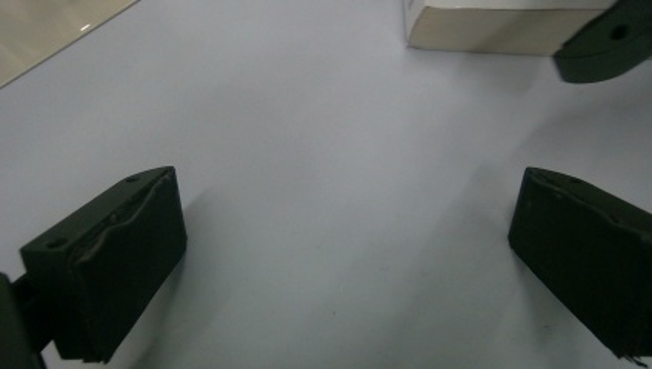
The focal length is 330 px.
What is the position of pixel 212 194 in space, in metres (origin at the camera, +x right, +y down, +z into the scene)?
(-0.034, 0.003, 0.101)

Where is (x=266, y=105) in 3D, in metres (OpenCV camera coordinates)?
(-0.020, -0.027, 0.114)

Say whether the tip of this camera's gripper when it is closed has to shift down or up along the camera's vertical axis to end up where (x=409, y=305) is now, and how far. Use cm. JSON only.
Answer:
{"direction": "down", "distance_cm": 3.1}

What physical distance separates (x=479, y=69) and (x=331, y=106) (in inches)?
2.20

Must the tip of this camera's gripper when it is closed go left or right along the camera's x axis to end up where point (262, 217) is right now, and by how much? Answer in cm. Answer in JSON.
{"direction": "left", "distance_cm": 2.8}

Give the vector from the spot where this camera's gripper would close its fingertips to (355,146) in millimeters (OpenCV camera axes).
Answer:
(0, -14, -4)

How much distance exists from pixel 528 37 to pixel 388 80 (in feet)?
0.17

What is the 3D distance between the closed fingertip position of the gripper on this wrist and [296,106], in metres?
0.04

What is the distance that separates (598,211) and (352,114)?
7.2 cm

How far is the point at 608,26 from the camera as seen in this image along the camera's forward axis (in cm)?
7.5

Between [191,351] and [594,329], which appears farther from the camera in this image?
[191,351]

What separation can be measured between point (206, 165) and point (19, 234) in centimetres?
5.6

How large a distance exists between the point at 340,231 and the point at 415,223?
0.073ft

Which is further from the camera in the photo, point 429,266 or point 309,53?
point 309,53

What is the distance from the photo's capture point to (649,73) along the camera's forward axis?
0.12 m

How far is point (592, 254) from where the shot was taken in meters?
0.06

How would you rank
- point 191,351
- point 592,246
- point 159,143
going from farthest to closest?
point 159,143 > point 191,351 > point 592,246

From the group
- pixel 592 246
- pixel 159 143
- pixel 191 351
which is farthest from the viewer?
pixel 159 143

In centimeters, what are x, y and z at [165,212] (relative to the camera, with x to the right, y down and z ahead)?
(-3.7, 0.7, 7.6)

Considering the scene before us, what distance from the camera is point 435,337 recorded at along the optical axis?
86mm

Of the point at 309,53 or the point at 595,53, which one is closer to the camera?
the point at 595,53

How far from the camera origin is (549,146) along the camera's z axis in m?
0.11

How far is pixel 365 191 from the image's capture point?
102mm

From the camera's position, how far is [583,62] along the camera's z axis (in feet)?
0.26

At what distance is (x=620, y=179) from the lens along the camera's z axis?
0.10 m

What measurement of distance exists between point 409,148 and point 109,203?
0.272ft

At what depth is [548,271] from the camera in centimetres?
7.5
